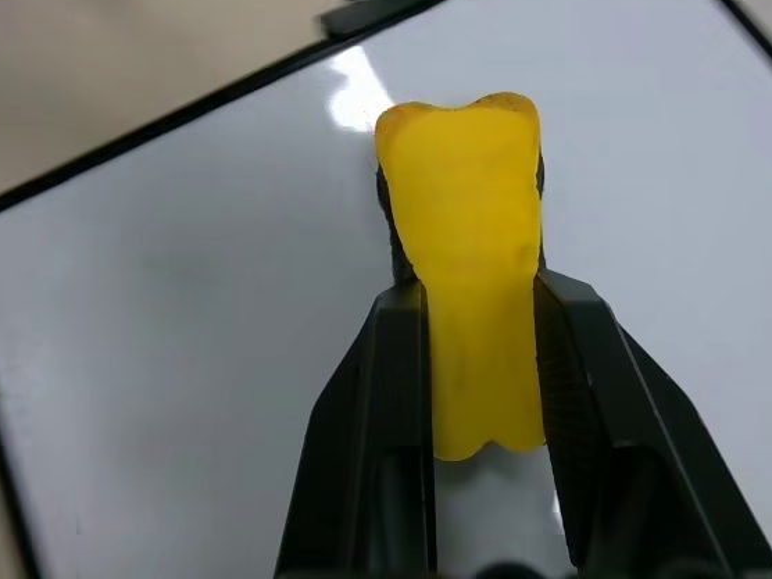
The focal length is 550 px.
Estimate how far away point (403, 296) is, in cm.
8.9
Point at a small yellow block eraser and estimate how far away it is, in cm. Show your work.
Position in the image: (457, 165)
Opposite edges: (454, 109), (490, 440)
Apparent size = sqrt((490 - 454)^2 + (440 - 109)^2) = 333 px
Real size: about 6.4 cm
Depth = focal length * real size / apparent size = 550 * 6.4 / 333 = 10.6 cm
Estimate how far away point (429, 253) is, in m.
0.101
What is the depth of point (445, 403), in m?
0.096
